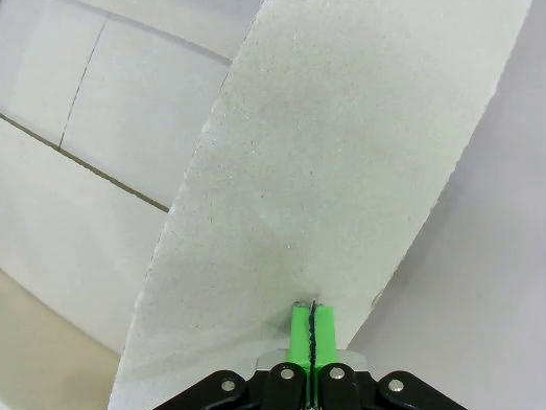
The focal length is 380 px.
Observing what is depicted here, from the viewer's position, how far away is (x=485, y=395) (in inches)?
8.38

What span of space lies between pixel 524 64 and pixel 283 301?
18.5 centimetres

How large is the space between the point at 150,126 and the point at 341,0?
143mm

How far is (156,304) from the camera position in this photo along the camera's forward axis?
13.3 centimetres

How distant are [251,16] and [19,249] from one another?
23.8cm

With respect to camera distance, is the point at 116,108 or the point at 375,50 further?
the point at 116,108

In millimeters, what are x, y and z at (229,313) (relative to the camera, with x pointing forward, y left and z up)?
(135, 16, -40)

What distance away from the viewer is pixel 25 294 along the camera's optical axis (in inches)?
10.01

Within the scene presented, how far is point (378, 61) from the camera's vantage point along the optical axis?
11.3 cm

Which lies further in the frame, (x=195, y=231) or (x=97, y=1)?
(x=97, y=1)

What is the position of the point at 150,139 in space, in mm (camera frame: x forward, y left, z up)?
(216, 73, 39)

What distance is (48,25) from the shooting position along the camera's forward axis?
213 mm

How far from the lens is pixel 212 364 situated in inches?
5.54

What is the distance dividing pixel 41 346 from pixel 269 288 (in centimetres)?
19.9

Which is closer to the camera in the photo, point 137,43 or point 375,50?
point 375,50

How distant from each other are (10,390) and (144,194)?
15.6 centimetres

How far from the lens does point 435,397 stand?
83mm

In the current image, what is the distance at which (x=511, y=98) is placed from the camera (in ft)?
0.582

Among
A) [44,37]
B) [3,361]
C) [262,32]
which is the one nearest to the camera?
[262,32]

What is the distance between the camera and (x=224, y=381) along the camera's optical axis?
9.6cm

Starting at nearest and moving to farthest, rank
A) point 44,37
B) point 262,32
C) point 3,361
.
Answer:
1. point 262,32
2. point 3,361
3. point 44,37

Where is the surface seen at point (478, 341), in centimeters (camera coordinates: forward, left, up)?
(20.7, -13.2, -8.7)

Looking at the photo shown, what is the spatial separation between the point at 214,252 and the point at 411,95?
3.39 inches
